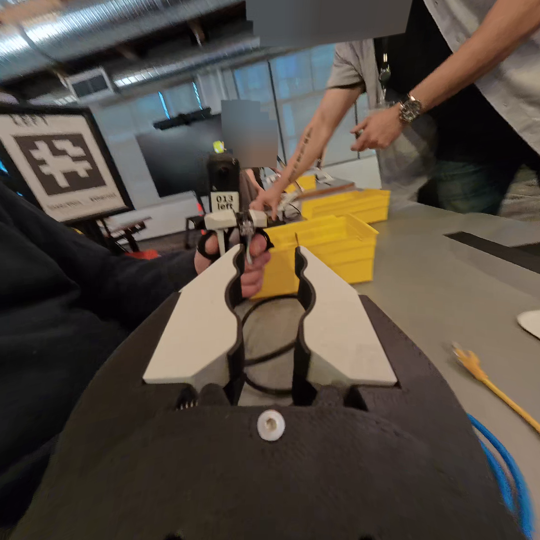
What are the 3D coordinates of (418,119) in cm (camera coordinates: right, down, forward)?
(47.6, -48.2, 72.5)

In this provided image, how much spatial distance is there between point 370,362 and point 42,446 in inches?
12.36

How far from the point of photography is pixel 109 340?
0.321 m

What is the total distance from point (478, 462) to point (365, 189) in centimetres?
108.0

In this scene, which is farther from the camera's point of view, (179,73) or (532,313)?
(179,73)

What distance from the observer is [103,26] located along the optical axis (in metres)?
2.491

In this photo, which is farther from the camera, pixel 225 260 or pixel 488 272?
pixel 488 272

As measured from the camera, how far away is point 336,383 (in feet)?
0.212

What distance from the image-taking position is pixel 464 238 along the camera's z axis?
54.9 centimetres

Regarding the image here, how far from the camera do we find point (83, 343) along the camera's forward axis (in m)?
0.281

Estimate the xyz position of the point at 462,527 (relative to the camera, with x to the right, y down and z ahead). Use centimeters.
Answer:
(3.2, 4.3, 3.8)

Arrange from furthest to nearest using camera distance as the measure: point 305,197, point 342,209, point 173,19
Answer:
1. point 173,19
2. point 305,197
3. point 342,209

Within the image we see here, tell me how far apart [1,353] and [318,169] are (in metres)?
2.506

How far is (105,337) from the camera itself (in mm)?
319

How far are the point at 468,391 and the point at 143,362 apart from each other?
0.304 metres

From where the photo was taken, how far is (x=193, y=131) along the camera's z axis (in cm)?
346.3

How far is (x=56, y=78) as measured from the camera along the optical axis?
3.871m

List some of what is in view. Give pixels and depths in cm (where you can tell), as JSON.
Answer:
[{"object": "loose yellow cord", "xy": [482, 377]}, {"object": "yellow bin", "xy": [330, 251], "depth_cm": 42.4}, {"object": "grey tabletop", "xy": [423, 263], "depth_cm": 48.4}]
